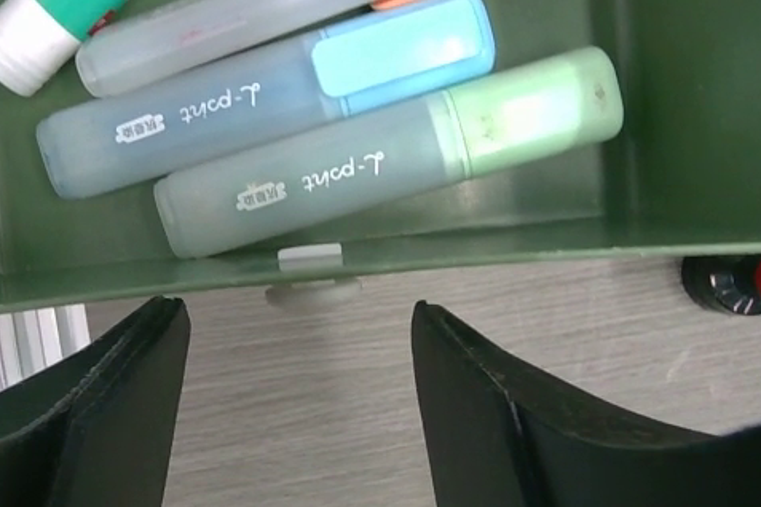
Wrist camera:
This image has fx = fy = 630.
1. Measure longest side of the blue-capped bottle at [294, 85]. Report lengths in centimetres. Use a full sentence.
The estimated length of the blue-capped bottle at [294, 85] is 11.7 centimeters.
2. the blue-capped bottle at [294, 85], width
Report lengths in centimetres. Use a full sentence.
The real-world width of the blue-capped bottle at [294, 85] is close to 2.2 centimeters.
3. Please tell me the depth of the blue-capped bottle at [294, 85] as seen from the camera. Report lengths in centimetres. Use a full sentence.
The depth of the blue-capped bottle at [294, 85] is 15.4 centimeters.
